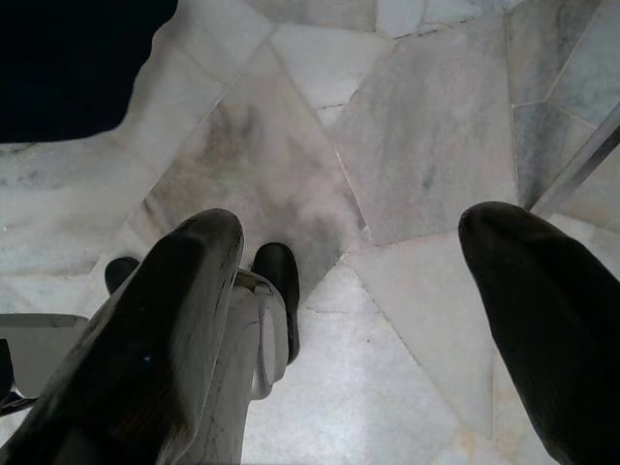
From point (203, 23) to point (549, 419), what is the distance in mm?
703

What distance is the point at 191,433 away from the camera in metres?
0.069

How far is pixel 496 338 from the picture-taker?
86 mm

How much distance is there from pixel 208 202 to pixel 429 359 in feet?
1.432

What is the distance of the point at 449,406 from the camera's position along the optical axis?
0.626 m

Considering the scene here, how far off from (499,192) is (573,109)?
172 mm

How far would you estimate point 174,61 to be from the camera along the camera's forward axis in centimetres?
63.3

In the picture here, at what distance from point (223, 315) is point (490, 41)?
0.689 m

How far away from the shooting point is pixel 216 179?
0.634m

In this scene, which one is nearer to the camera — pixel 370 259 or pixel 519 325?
pixel 519 325

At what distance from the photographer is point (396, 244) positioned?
0.626 meters

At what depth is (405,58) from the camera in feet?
2.043

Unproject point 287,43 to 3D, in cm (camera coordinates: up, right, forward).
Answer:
(29.5, -4.0, 62.6)

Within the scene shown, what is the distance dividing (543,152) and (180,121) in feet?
1.914

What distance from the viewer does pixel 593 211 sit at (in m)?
0.615

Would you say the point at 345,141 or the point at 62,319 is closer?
the point at 62,319

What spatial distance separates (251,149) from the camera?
2.072ft

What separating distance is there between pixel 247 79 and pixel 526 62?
444 mm

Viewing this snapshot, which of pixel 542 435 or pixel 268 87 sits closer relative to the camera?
pixel 542 435

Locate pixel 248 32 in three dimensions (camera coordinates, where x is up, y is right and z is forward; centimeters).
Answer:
(31.3, -10.2, 62.8)

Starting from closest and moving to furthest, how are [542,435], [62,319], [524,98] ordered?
[542,435] → [62,319] → [524,98]

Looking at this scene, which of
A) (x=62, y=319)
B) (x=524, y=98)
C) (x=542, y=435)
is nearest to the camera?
(x=542, y=435)

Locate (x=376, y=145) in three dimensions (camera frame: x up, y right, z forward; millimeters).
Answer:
(130, 103, 626)
